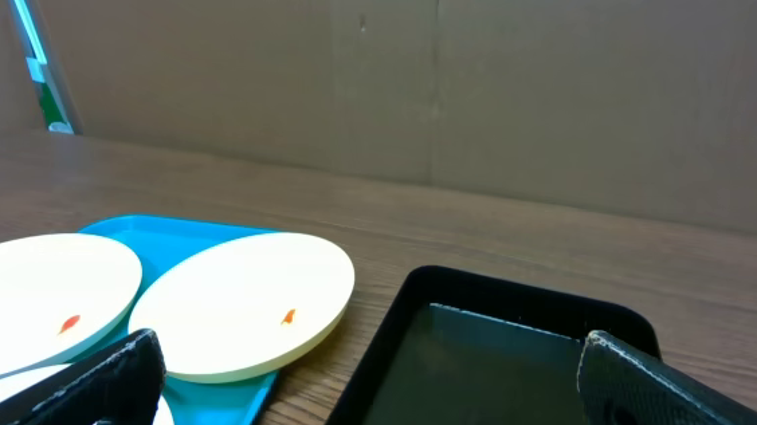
how far away is the white round plate at 40,290 from the camera in this shot
[A] 1597 mm
[B] 199 mm
[C] 398 mm
[D] 797 mm
=> [C] 398 mm
Where's the tray at 216,409 relative to the claw, left or right?
[A] right
[B] left
=> [B] left
From the jaws, how far left or right is the white round plate at 40,290?
[A] 305 mm to the right
[B] 305 mm to the left
=> [B] 305 mm to the left
